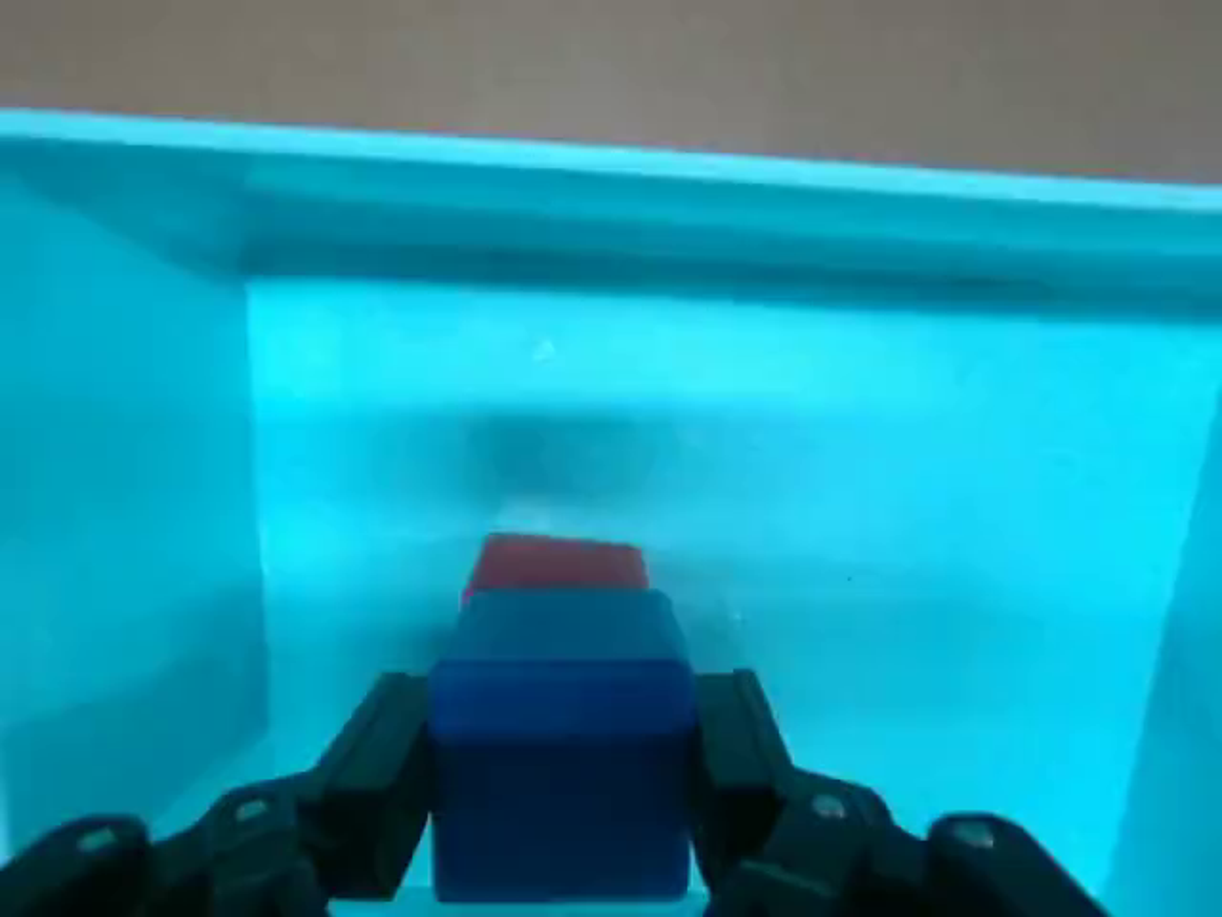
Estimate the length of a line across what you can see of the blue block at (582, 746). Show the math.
Physical size ≈ 4.1 cm
Endpoints: (438, 746), (684, 746)
Size in the image = 684 - 438 = 246 px
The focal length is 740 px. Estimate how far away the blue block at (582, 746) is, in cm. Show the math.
Distance = focal length × physical size / size in the image = 740 × 4.1 / 246 = 12.3 cm
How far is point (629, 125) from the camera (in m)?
0.21
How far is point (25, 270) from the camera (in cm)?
13.8
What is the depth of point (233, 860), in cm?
8.8
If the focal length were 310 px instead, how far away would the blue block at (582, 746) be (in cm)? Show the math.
Distance = focal length × physical size / size in the image = 310 × 4.1 / 246 = 5.2 cm
